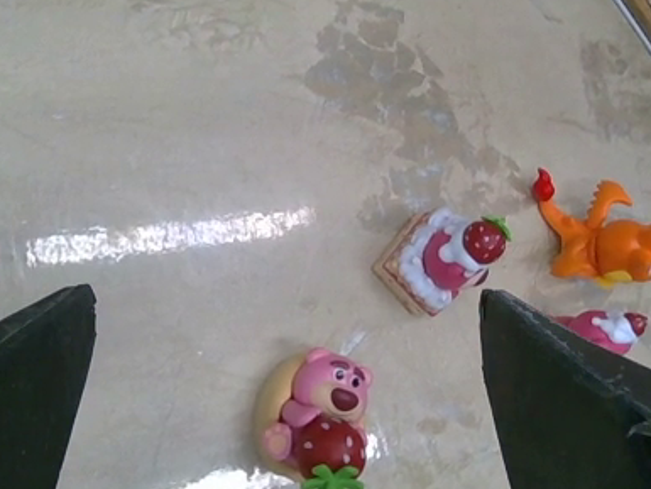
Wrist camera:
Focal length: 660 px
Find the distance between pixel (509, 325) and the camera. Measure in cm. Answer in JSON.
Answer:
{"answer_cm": 12.5}
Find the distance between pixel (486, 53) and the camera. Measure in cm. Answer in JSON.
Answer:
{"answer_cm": 43.2}
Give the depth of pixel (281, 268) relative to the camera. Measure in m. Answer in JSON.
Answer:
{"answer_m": 0.343}
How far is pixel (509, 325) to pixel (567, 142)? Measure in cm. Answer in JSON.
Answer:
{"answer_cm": 36.3}
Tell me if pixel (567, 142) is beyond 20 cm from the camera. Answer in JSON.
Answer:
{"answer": true}
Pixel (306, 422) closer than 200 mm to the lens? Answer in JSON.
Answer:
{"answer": false}
